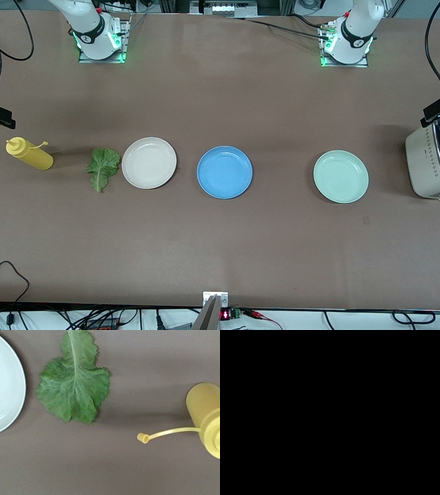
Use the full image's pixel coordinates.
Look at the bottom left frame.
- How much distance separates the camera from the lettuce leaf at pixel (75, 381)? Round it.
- 52 centimetres
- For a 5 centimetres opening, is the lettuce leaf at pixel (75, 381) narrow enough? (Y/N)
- N
